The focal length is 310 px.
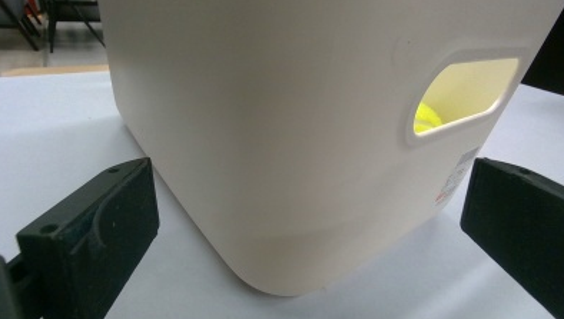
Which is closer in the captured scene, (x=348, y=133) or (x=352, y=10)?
(x=352, y=10)

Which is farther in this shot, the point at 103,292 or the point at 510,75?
the point at 510,75

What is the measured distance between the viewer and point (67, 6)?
2015mm

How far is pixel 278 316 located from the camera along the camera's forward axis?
151 millimetres

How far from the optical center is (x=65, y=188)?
205mm

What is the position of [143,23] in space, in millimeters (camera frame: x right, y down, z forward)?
(-69, -68, 154)

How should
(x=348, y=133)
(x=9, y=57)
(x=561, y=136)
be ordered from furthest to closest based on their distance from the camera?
(x=9, y=57) → (x=561, y=136) → (x=348, y=133)

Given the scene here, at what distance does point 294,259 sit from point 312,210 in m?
0.029

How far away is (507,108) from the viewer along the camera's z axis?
0.477 meters

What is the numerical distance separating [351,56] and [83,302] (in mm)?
85

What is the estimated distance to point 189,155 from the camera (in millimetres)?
150

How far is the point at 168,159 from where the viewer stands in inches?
7.29

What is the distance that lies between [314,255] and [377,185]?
0.041 metres

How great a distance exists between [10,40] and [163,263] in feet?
8.687

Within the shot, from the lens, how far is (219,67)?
102mm

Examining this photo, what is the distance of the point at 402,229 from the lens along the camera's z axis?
19.5 centimetres

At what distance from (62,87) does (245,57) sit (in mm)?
333

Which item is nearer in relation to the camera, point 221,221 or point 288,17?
point 288,17

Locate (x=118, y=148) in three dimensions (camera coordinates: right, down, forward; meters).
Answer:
(-0.134, -0.009, 0.251)

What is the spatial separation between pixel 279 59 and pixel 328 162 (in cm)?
3.9

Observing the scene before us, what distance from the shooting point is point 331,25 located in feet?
0.264

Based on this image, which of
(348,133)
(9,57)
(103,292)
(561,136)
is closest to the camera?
(103,292)

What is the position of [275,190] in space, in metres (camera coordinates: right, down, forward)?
(-0.002, 0.011, 0.112)
